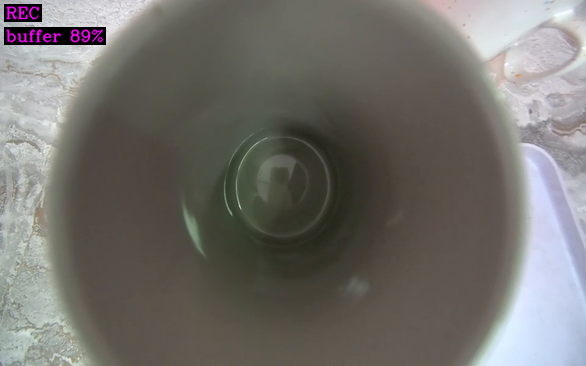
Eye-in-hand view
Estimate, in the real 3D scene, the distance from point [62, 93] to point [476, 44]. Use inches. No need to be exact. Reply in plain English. The actual distance between point [62, 93] and point [476, 44] is close to 16 inches.
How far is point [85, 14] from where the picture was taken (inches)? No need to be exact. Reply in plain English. Measured from the camera, point [85, 14] is 9 inches away.
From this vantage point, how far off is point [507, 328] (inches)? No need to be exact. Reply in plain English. Relative to the camera, point [507, 328] sits at a depth of 8 inches.
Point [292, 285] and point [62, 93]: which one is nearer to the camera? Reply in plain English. Out of point [292, 285] and point [62, 93], closest to the camera is point [292, 285].
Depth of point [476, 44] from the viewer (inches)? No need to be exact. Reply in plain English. The distance between the lens and point [476, 44] is 7 inches.
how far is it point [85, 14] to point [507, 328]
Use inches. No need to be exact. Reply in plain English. In the real scene, point [85, 14] and point [507, 328] are separated by 21 inches, point to point.
